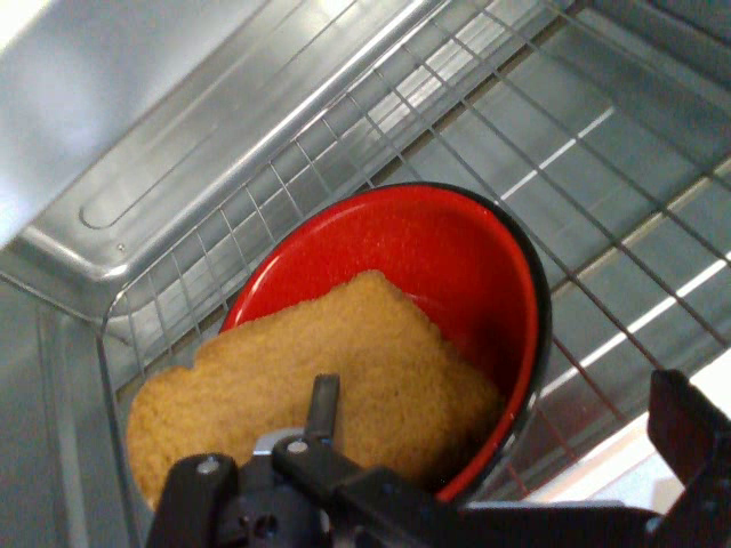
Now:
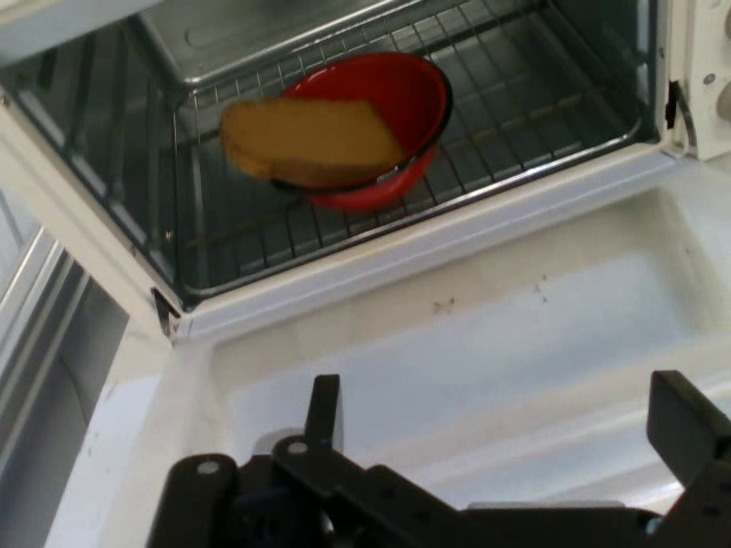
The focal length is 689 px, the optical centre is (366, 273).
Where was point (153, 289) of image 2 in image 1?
out of view
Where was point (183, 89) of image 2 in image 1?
[106, 291]
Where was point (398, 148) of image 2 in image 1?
[465, 368]
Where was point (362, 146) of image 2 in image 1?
[397, 389]
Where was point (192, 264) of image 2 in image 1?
out of view
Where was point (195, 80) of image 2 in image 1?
[119, 270]
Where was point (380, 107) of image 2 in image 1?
[400, 274]
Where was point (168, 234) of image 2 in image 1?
out of view
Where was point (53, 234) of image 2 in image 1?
out of view
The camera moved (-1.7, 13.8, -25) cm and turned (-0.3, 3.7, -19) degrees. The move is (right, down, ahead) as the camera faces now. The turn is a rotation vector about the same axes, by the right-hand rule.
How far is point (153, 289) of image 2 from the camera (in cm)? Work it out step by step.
Same point in image 1: out of view, so can't triangulate
Depth ≈ 51.2 cm
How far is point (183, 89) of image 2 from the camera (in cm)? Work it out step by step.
Same point in image 1: (106, 291)
Lens distortion: small
Corrected for the turn = (106, 291) rotated by (0.3, -3.7, 19) degrees = (64, 192)
Parallax in x = 64 − 183 = -119 px
Pixels from centre = 64 − 366 = -302 px
Depth = (focal length × move right − pixels from centre × move ahead) ÷ parallax = (689 × (-1.7) − (-302) × (-25)) ÷ (-119) = (-1171.3 − 7550) ÷ (-119) = -8721.3 ÷ (-119) = 73.3 cm
